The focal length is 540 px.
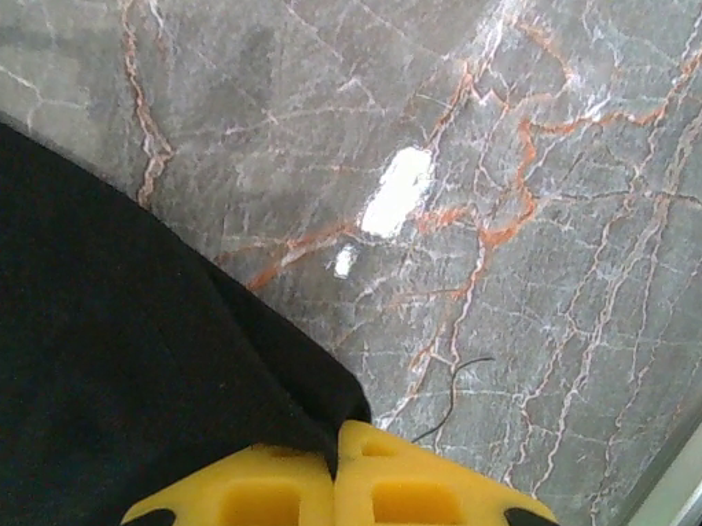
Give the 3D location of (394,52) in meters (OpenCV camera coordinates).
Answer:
(0.008, -0.036, 0.092)

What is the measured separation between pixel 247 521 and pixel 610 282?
9.2cm

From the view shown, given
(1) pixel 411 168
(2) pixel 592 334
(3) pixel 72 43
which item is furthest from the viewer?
(2) pixel 592 334

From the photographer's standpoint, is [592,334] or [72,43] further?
[592,334]

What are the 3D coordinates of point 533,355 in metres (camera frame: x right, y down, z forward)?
(0.041, 0.020, 0.121)

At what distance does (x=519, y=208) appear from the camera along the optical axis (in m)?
0.108

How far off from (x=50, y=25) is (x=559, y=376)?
0.121 m

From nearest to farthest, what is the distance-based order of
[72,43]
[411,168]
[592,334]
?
[72,43]
[411,168]
[592,334]

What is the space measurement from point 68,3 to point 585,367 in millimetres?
125

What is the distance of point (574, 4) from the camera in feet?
0.324

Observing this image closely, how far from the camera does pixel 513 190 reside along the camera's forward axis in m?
0.107

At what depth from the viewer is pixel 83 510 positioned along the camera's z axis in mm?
96

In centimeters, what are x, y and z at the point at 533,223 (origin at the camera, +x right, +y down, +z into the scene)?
(3.7, -0.8, 11.1)

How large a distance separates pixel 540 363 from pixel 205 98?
90mm

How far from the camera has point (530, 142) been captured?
0.343 ft

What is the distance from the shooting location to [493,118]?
101 millimetres

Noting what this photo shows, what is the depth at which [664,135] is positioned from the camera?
11.3 cm

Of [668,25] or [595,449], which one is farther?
[595,449]

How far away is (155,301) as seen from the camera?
0.090m

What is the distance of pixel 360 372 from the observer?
109 millimetres

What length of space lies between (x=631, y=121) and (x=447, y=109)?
0.137 ft

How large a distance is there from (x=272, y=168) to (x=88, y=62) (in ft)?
0.106

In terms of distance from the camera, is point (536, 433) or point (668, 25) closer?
point (668, 25)
